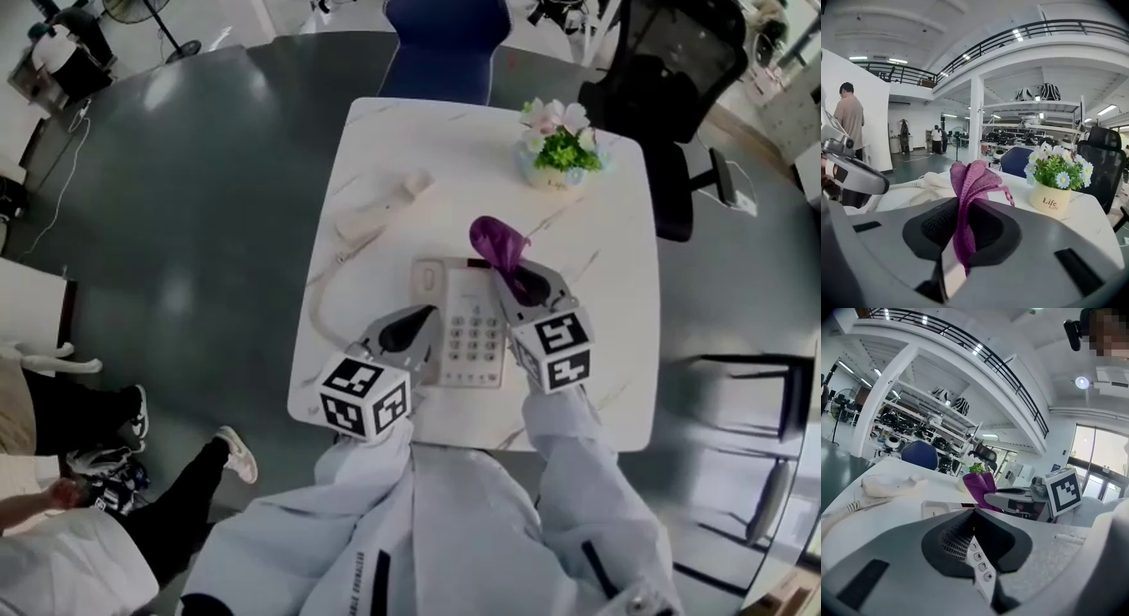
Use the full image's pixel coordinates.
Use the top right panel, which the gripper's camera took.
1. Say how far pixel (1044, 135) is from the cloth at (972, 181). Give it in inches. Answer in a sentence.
A string stretched from pixel (1044, 135) to the cloth at (972, 181) would measure 253.4 inches.
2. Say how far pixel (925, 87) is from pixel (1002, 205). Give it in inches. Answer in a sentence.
A string stretched from pixel (925, 87) to pixel (1002, 205) would measure 179.3 inches.
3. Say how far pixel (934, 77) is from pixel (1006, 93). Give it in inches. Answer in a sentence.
A string stretched from pixel (934, 77) to pixel (1006, 93) would measure 128.5 inches.
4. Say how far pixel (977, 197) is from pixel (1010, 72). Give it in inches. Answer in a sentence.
A string stretched from pixel (977, 197) to pixel (1010, 72) would measure 110.0 inches.
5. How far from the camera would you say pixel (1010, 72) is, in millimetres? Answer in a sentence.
From where the picture was taken, pixel (1010, 72) is about 1756 millimetres away.
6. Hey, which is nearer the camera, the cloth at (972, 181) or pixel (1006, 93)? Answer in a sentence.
Between the cloth at (972, 181) and pixel (1006, 93), the one that comes first in depth is the cloth at (972, 181).
